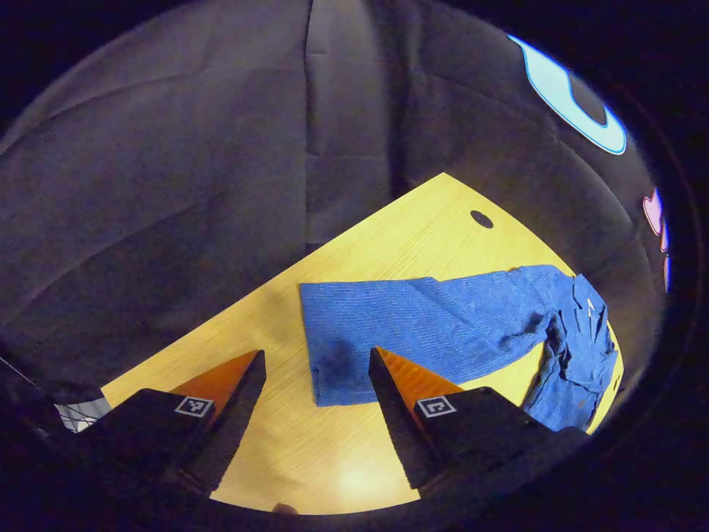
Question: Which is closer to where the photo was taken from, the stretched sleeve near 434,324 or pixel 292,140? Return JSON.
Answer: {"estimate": "stretched sleeve near 434,324"}

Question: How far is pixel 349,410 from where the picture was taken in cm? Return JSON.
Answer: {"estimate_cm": 16.9}

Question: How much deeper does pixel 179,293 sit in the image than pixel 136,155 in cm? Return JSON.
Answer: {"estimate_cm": 29.7}

